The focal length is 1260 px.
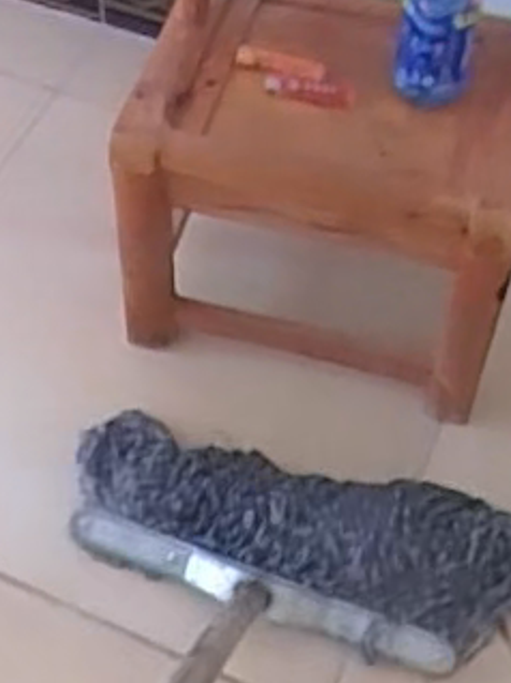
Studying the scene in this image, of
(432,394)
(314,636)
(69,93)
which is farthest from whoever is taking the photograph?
(69,93)

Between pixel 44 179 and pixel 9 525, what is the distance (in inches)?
16.59

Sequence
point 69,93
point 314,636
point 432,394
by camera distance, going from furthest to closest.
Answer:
point 69,93 > point 432,394 > point 314,636

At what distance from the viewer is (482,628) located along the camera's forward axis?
1.212 m

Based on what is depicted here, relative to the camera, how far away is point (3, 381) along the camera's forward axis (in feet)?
4.622

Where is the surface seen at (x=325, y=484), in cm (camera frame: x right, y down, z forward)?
(6.9, 14.1, 126.8)

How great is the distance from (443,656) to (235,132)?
20.83 inches

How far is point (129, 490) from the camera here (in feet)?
4.081

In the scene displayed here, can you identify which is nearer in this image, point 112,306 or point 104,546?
point 104,546

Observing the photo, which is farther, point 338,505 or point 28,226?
point 28,226

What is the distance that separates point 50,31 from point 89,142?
306mm

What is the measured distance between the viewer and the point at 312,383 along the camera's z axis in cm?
136.4

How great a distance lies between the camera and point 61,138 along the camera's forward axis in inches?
62.08

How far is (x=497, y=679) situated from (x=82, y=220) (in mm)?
682

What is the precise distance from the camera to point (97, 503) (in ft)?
4.096

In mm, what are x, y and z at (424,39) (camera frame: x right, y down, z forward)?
(152, -272, 1134)

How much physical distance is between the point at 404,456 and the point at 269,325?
0.662 ft

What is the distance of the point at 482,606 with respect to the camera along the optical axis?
121.2cm

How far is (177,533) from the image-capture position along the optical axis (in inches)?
48.47

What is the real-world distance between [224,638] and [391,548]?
0.295 metres

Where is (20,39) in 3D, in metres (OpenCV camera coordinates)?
(-0.334, -0.429, 1.765)

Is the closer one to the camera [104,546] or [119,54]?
[104,546]

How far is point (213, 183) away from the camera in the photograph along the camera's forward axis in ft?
3.817
